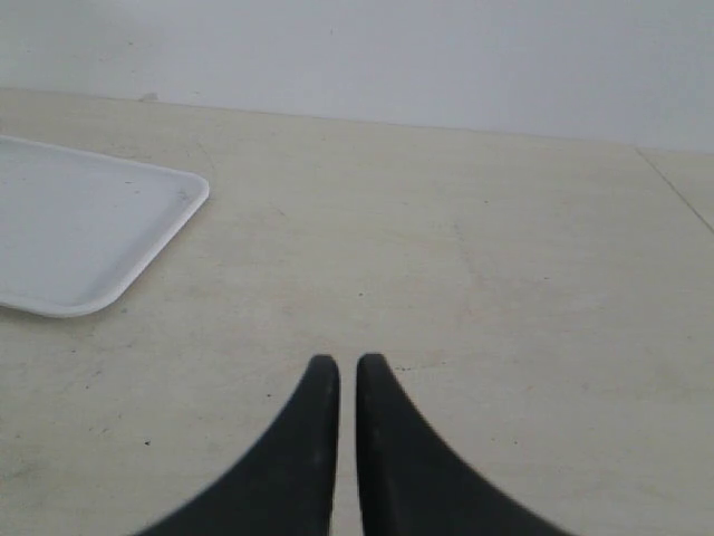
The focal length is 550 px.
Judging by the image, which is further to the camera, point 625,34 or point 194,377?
point 625,34

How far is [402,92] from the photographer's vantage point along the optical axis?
63.8 cm

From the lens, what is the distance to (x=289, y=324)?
0.37m

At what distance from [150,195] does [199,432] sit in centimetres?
25.2

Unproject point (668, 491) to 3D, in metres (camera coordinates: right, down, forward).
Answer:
(0.166, 0.131, 0.293)

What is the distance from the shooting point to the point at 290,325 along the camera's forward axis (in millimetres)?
370

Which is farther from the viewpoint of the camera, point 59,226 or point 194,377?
point 59,226

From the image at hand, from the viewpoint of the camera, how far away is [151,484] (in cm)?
27.3

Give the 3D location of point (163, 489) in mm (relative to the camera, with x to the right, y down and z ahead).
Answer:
(-93, 120, 271)

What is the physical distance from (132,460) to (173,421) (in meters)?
0.03

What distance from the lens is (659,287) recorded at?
17.31 inches

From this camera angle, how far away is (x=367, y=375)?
10.4cm

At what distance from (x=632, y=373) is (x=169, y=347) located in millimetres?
297

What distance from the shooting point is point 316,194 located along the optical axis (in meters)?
0.51

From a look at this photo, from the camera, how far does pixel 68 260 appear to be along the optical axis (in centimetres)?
40.4

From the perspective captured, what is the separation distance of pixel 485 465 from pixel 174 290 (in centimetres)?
23.4

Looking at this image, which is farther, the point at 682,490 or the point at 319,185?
the point at 319,185

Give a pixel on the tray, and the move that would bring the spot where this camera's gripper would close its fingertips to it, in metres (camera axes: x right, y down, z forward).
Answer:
(78, 223), offset (-0.220, -0.047, 0.322)
